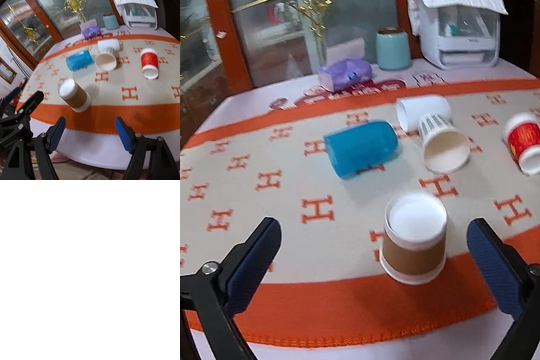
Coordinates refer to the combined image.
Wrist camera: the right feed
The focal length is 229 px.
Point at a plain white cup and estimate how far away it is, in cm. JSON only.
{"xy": [423, 111], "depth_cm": 39.0}
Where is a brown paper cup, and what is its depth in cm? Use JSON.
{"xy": [414, 237], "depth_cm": 17.4}
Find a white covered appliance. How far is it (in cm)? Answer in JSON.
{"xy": [460, 27], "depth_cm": 60.2}
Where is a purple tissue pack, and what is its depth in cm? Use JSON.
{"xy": [345, 76], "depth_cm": 60.8}
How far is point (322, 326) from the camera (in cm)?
18.4
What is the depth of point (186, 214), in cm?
31.4
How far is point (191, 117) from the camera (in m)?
1.09
